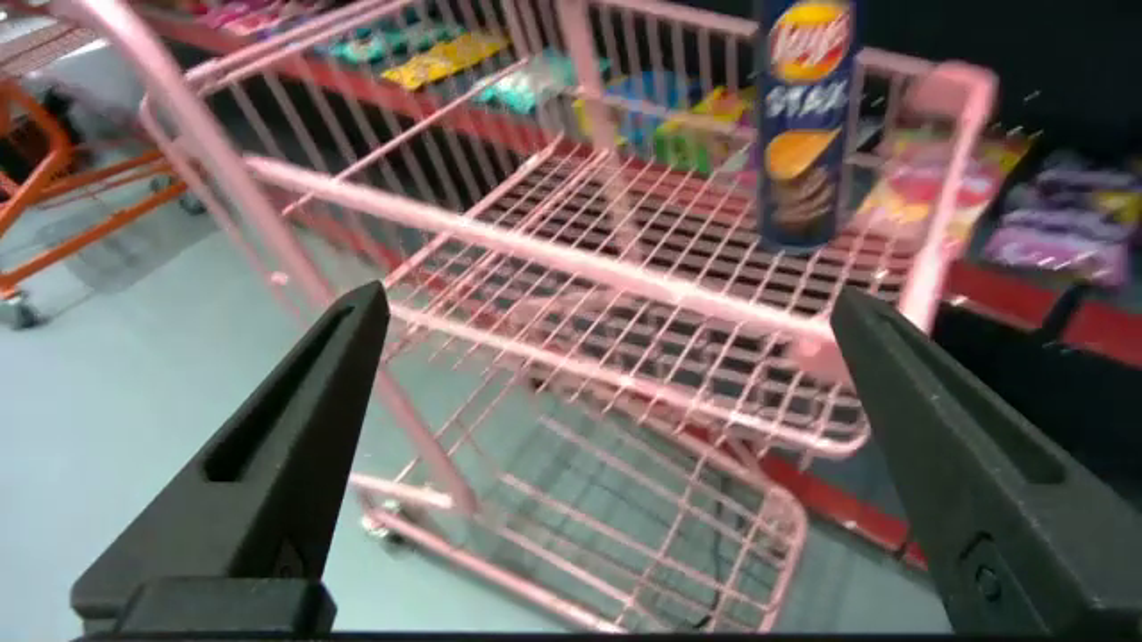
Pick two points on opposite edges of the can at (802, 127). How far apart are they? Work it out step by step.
Real size ~ 5.8 cm
Endpoints: (759, 127), (848, 127)
Apparent size = 848 - 759 = 89 px
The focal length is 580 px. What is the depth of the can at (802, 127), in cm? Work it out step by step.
Distance from the camera = focal length * real size / apparent size = 580 * 5.8 / 89 = 37.8 cm
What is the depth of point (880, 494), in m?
0.837
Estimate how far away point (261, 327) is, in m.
1.357
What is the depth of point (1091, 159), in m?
0.665
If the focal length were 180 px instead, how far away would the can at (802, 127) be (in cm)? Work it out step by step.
Distance from the camera = focal length * real size / apparent size = 180 * 5.8 / 89 = 11.7 cm
